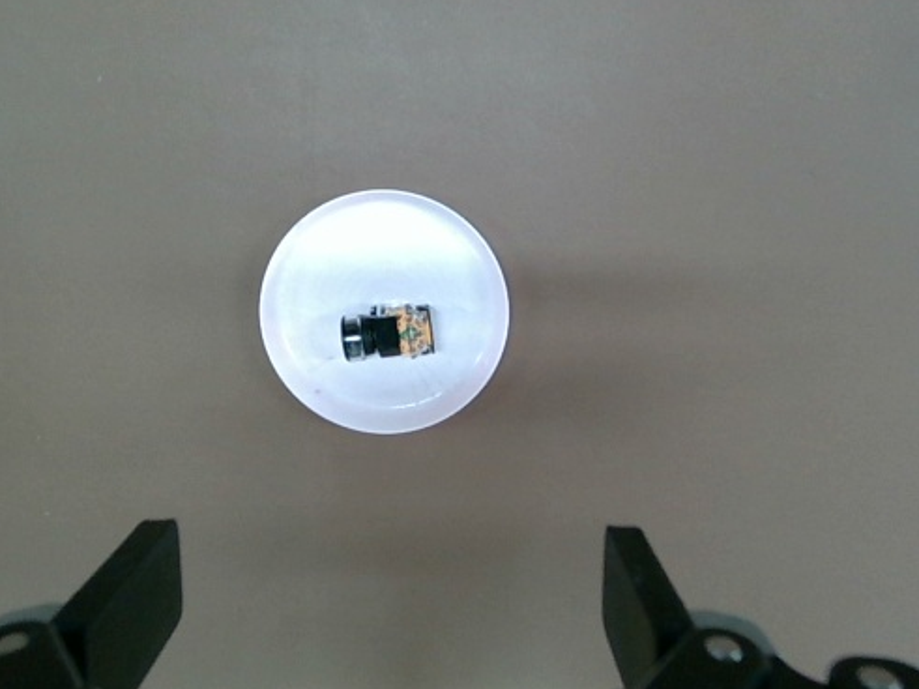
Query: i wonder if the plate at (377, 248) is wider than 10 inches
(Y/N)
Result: N.
